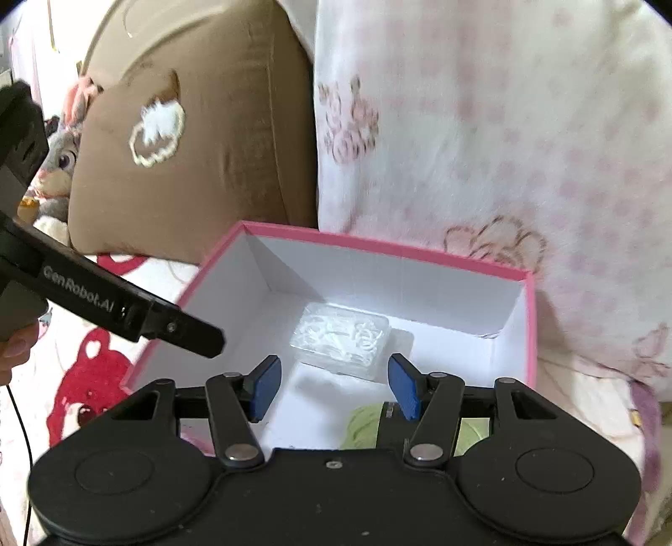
Which is the more faraway one, the point at <532, 316> or the point at <182, 484>?
=> the point at <532, 316>
Measure the point at <433, 424> to the point at <219, 126>, straight line.
=> 32.8cm
The point at <219, 126> is it farther from camera than the point at <368, 41>? Answer yes or no.
=> yes
Which one is deeper in the image, the point at <499, 416> or the point at <151, 347>?
=> the point at <151, 347>
depth from camera for the point at <433, 424>
=> 6.7cm
Give me the direct distance from the point at <499, 416> to the point at <368, 41>.
=> 25.6cm
